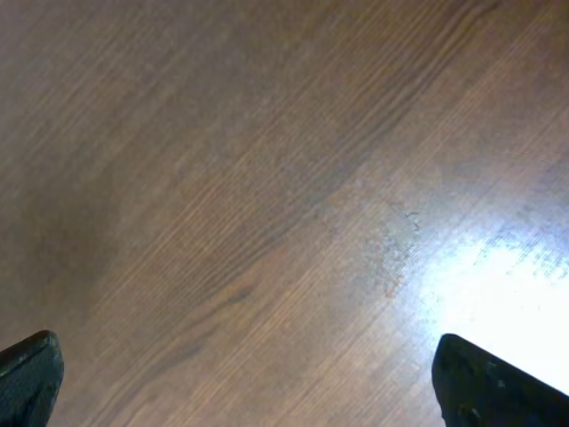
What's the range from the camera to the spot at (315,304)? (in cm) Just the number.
26.7
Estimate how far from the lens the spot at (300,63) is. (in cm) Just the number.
27.7
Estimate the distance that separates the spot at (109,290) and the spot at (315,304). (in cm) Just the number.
14.3
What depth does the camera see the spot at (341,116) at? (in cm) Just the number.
27.7
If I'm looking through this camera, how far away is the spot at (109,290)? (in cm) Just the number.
25.6
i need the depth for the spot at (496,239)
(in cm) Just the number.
28.1
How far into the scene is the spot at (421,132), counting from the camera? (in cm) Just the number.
28.1
